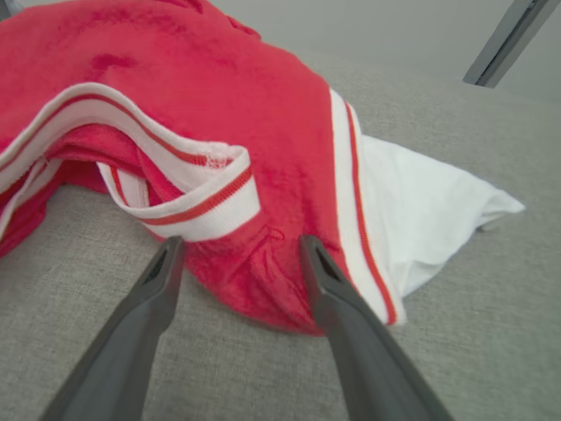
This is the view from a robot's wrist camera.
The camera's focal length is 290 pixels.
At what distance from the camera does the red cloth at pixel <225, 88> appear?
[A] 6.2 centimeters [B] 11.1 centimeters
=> [B] 11.1 centimeters
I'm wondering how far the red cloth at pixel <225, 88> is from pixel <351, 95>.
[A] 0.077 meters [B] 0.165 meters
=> [B] 0.165 meters
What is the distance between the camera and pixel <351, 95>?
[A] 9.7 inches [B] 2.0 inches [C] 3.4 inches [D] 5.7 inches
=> [A] 9.7 inches
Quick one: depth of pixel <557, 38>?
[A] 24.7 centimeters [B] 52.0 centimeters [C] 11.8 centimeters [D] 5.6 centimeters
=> [B] 52.0 centimeters
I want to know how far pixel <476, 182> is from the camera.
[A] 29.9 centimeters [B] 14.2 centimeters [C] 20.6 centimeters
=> [B] 14.2 centimeters
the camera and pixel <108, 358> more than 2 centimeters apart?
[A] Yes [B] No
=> [A] Yes
